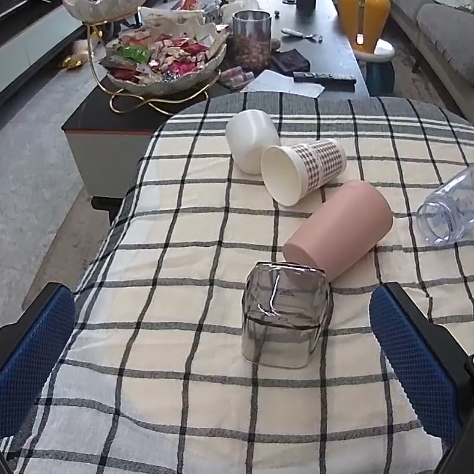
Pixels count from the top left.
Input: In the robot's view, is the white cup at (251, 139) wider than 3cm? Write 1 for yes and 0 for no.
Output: 1
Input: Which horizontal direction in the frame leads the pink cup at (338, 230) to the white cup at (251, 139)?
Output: left
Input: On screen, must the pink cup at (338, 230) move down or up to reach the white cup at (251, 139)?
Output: up
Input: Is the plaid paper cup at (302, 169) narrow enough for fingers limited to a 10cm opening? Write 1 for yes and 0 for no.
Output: 1
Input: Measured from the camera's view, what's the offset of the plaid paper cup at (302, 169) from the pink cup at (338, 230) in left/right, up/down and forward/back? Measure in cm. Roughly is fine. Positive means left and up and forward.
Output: (+2, +6, +7)
